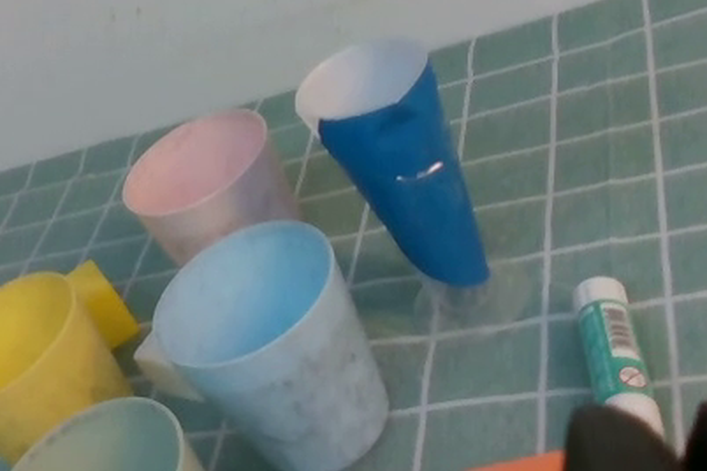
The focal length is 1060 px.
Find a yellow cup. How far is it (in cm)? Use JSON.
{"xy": [21, 348], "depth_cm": 47.6}
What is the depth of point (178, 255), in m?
0.477
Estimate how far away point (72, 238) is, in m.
0.641
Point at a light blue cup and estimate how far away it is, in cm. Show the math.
Pixel: (257, 326)
Edge pixels: (182, 269), (388, 410)
Apparent size = √((388 − 182)² + (410 − 269)²) = 250 px
Actual size ≈ 9.6 cm
Distance from the camera = focal length × actual size ÷ apparent size = 1060 × 9.6 ÷ 250 = 40.7 cm
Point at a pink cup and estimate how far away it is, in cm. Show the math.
Pixel: (225, 159)
Edge pixels: (134, 213), (276, 157)
Apparent size = √((276 − 134)² + (213 − 157)²) = 153 px
Actual size ≈ 6.9 cm
Distance from the camera = focal length × actual size ÷ apparent size = 1060 × 6.9 ÷ 153 = 47.8 cm
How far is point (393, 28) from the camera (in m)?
0.611
